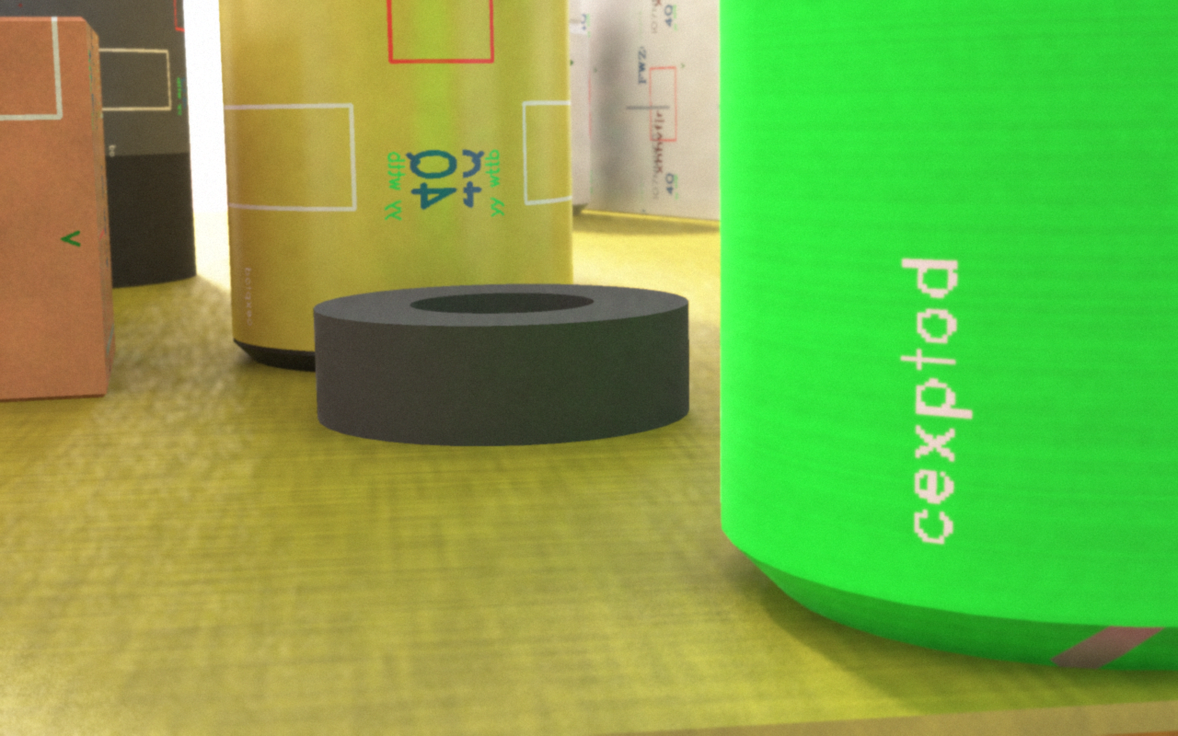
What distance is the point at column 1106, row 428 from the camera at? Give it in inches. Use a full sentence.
The point at column 1106, row 428 appears at a camera distance of 6.0 inches.
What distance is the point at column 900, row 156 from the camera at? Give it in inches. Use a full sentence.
The point at column 900, row 156 appears at a camera distance of 6.1 inches.
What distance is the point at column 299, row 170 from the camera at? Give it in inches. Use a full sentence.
The point at column 299, row 170 appears at a camera distance of 13.4 inches.
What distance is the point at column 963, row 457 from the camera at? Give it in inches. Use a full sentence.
The point at column 963, row 457 appears at a camera distance of 6.2 inches.
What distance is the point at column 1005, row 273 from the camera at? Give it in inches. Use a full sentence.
The point at column 1005, row 273 appears at a camera distance of 6.0 inches.
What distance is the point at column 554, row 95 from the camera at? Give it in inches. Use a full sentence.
The point at column 554, row 95 appears at a camera distance of 14.0 inches.
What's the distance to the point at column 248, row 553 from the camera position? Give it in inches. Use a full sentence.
The depth at the point at column 248, row 553 is 8.2 inches.
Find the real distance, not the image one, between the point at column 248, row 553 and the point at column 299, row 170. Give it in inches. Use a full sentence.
The estimated distance from the point at column 299, row 170 to the point at column 248, row 553 is 5.8 inches.
